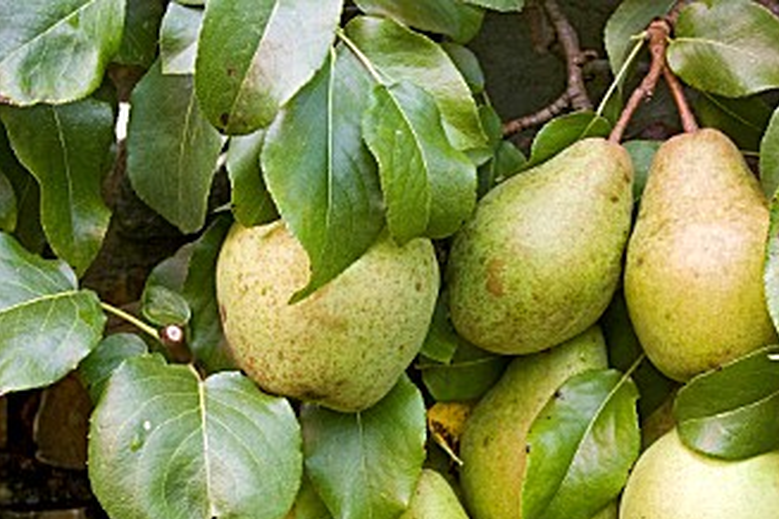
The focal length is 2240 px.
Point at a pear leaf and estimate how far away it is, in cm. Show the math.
Location: (191, 453)
Endpoints: (91, 434), (298, 472)
Span in pixels = √((298 − 91)² + (472 − 434)²) = 210 px
True span ≈ 7.5 cm
Distance = focal length × true span / span in pixels = 2240 × 7.5 / 210 = 80.0 cm
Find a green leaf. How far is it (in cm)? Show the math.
Location: (327, 167)
Endpoints: (327, 282), (329, 53)
Span in pixels = √((329 − 327)² + (282 − 53)²) = 229 px
True span ≈ 7.8 cm
Distance = focal length × true span / span in pixels = 2240 × 7.8 / 229 = 76.3 cm
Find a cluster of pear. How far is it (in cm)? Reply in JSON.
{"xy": [668, 494], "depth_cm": 82.5}
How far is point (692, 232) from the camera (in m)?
0.817
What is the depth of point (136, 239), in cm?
100.8
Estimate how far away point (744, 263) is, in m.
0.804
